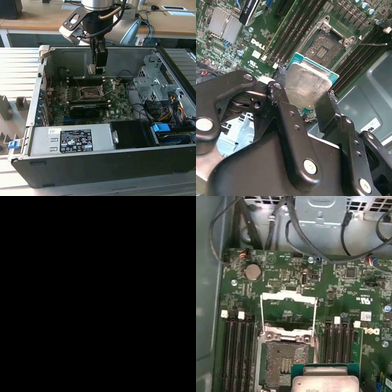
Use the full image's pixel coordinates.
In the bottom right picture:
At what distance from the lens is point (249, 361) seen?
30.5 centimetres

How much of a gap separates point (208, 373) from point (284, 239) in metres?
0.20

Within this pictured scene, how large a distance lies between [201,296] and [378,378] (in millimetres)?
229

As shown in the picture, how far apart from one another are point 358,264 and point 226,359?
0.665 feet

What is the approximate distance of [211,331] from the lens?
305mm

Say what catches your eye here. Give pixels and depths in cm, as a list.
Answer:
- cpu cover (275,296): 31.2 cm

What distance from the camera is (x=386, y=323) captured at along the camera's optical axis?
0.980 ft

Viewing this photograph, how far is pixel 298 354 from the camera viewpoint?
301 mm

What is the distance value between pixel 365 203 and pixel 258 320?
0.642ft

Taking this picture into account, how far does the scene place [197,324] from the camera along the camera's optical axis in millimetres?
267

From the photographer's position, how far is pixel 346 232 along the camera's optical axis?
32.4cm

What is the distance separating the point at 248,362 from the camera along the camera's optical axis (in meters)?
0.30

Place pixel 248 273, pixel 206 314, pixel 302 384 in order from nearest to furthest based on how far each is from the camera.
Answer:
pixel 302 384, pixel 206 314, pixel 248 273

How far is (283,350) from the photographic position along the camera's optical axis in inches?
11.92

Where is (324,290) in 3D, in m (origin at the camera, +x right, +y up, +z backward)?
(0.039, 0.004, -0.308)

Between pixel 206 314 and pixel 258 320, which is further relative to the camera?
pixel 258 320

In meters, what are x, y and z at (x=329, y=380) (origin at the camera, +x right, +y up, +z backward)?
(0.022, -0.055, -0.153)

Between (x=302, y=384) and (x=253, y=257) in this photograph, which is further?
(x=253, y=257)
